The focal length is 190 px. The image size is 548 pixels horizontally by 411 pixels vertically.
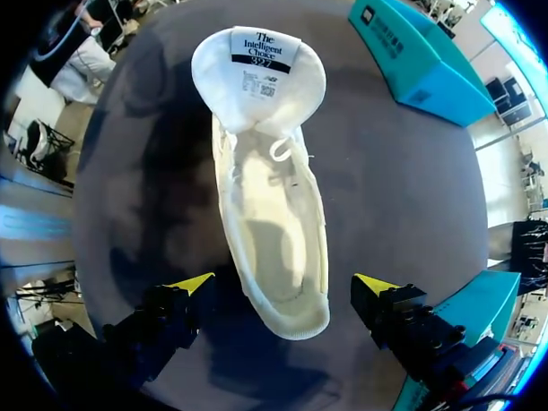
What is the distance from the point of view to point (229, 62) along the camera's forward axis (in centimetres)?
8.6

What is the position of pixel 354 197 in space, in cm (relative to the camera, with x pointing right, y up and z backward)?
(10.8, 1.1, -23.7)

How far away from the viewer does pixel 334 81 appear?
263mm

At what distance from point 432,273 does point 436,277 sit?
17 mm

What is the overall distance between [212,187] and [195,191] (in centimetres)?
2.2

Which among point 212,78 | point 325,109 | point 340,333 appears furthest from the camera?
point 325,109

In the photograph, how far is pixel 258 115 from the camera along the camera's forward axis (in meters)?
0.14

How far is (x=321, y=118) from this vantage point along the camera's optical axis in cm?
24.9

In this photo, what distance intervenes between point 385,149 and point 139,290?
428 mm

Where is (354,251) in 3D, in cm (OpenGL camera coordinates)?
(10.6, -6.0, -22.8)

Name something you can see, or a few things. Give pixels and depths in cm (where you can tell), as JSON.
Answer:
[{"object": "tongue", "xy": [259, 73], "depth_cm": 9.7}, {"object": "shoe", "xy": [273, 213]}]

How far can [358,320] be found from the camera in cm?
21.5

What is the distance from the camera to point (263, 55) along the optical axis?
0.08 metres

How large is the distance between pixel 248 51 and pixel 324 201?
192 millimetres

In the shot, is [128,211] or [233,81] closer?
[233,81]

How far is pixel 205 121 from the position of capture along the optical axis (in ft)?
0.78

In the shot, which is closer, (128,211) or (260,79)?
(260,79)

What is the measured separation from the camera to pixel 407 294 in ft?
0.20
